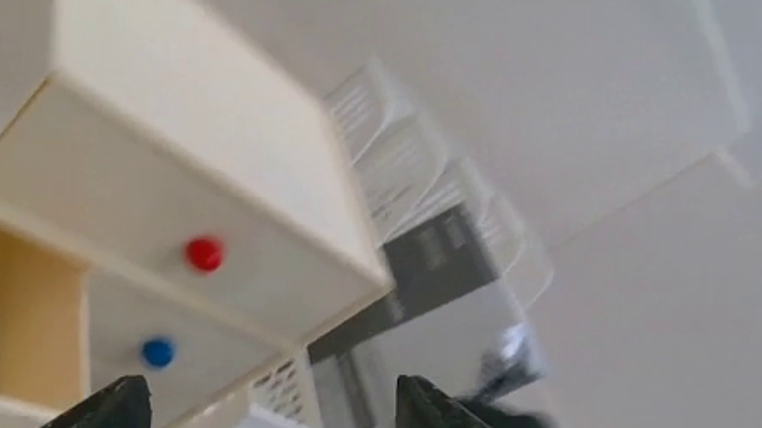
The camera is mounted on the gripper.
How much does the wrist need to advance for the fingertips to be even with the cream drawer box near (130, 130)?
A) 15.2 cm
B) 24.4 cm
A)
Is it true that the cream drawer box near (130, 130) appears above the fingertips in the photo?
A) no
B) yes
B)
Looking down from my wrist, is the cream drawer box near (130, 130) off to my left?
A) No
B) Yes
B)
